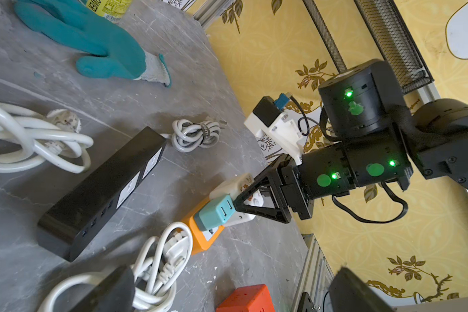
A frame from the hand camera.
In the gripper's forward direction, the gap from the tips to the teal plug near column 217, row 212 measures 16.5 centimeters.
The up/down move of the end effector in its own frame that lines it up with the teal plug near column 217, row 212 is 10.9 centimeters down.
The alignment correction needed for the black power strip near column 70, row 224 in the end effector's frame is 12.9 centimeters left and 4.3 centimeters down.
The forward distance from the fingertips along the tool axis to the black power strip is 7.5 centimeters.
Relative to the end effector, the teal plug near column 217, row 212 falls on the left.
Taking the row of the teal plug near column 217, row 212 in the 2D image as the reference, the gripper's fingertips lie below it.
